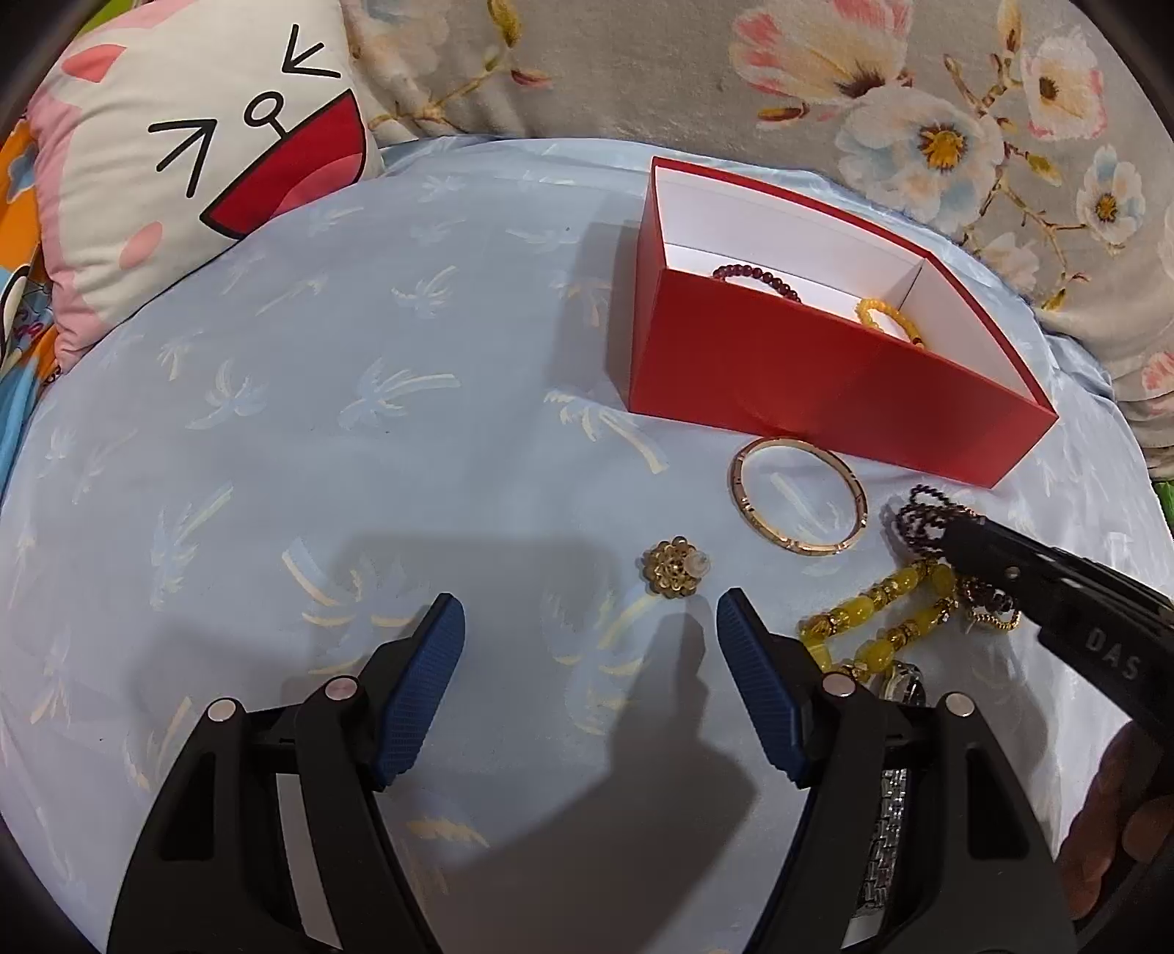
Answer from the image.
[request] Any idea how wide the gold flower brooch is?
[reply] 20 mm
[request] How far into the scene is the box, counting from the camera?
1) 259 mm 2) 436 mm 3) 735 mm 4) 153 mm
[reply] 4) 153 mm
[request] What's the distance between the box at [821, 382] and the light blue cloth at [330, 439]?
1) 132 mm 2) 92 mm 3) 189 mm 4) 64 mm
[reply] 3) 189 mm
